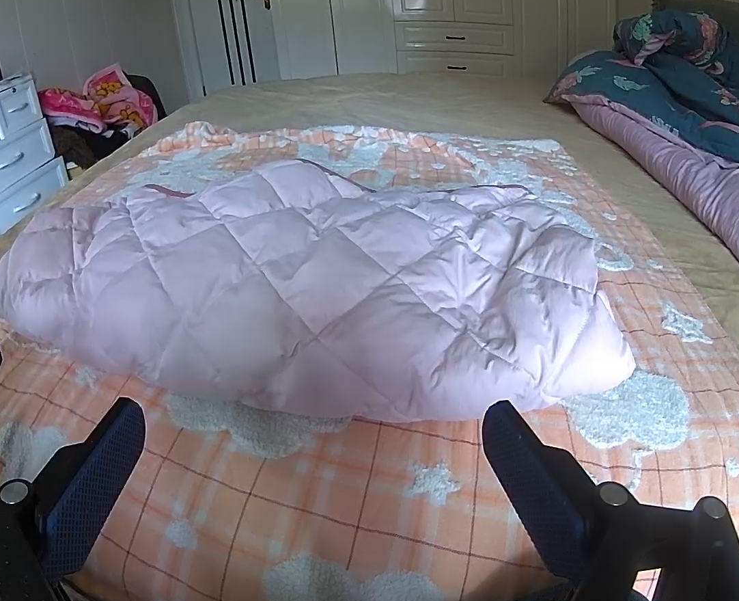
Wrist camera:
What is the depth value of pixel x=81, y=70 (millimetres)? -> around 1785 millimetres
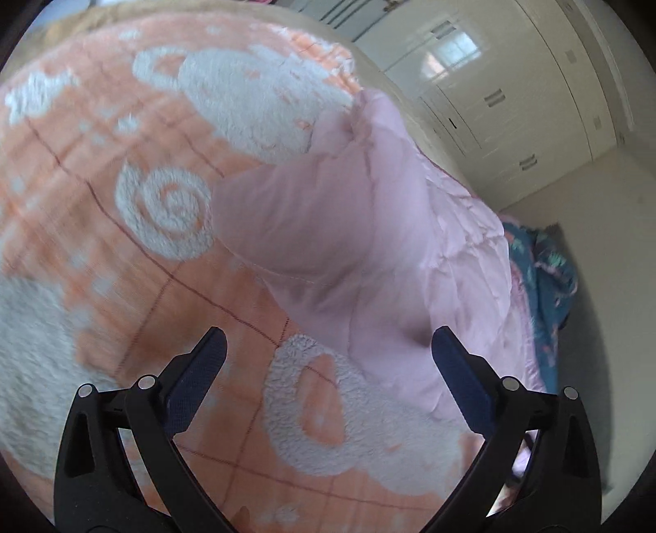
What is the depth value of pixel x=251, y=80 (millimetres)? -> around 221 millimetres
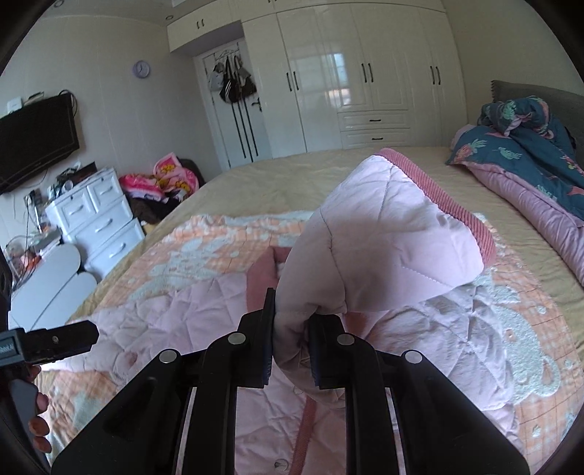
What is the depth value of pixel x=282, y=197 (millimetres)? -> around 819 millimetres
